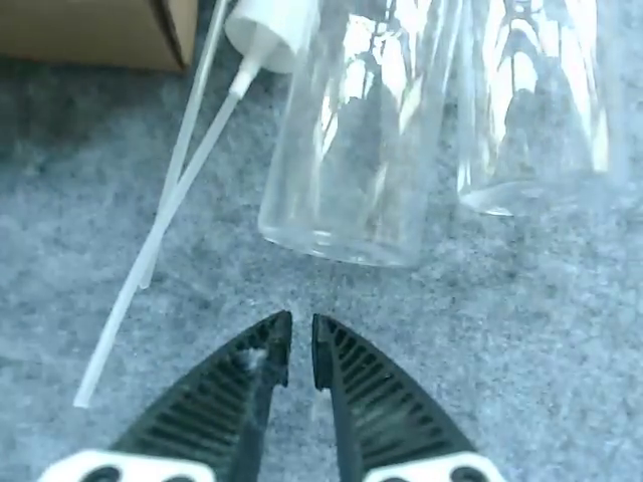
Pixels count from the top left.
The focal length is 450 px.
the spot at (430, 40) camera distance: 0.145 m
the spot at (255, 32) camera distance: 0.133 m
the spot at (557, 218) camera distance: 0.144 m
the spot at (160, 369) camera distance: 0.129 m
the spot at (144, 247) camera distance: 0.132 m
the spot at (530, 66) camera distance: 0.149 m
